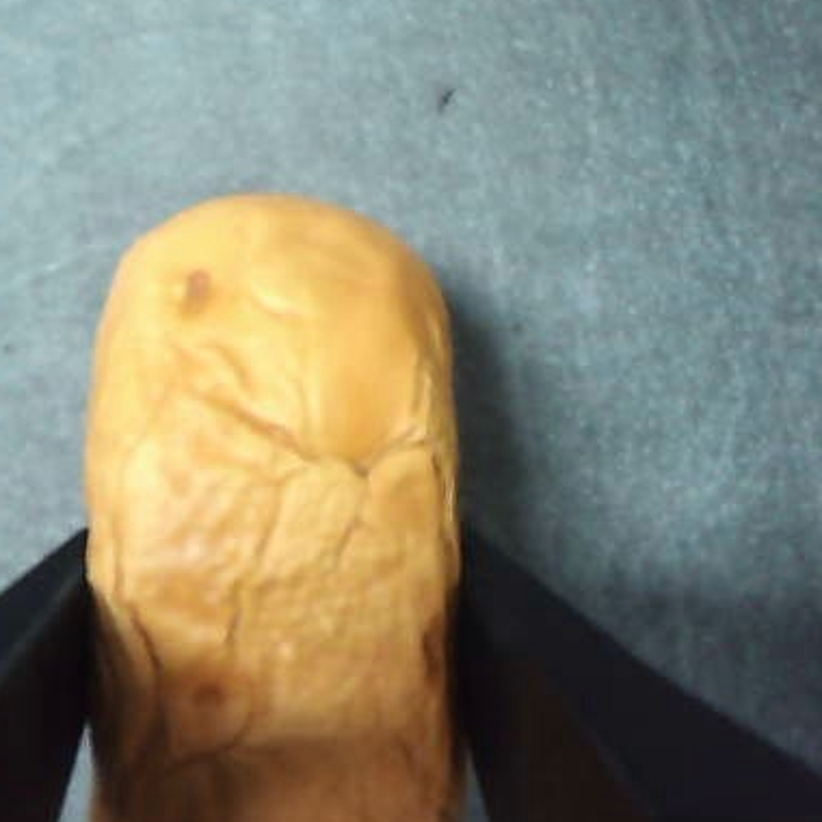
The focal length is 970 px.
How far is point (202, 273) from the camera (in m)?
0.11
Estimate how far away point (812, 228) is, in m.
0.15
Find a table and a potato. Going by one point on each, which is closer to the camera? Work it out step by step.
Table: pixel (682, 137), depth ≈ 15.7 cm
Potato: pixel (275, 507), depth ≈ 10.1 cm
Compare the depths: 10.1 < 15.7
Answer: potato
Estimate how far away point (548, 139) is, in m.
0.16
